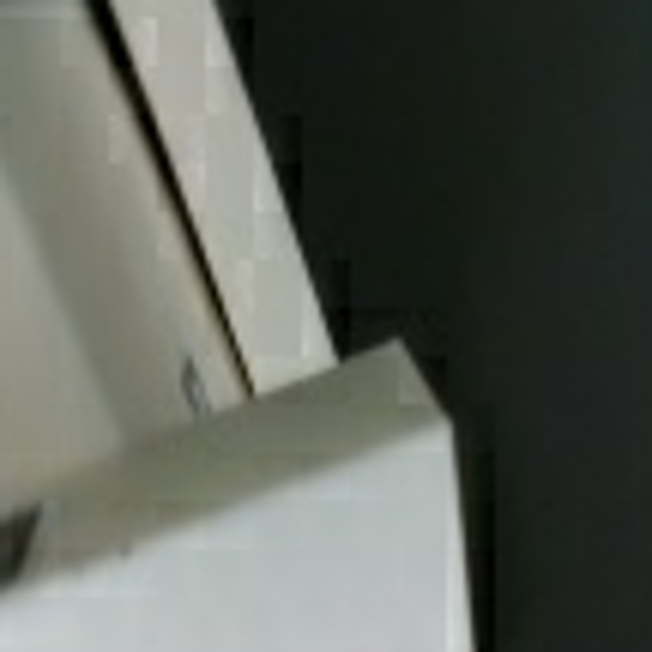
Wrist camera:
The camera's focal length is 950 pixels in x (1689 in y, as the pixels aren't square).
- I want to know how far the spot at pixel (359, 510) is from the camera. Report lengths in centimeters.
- About 11 centimeters
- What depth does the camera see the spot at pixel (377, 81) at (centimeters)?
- About 27 centimeters
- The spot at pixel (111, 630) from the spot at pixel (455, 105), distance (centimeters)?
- About 18 centimeters
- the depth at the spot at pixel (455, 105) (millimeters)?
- About 270 millimeters
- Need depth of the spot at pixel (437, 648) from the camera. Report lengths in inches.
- About 4 inches
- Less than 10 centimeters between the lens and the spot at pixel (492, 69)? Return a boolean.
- False
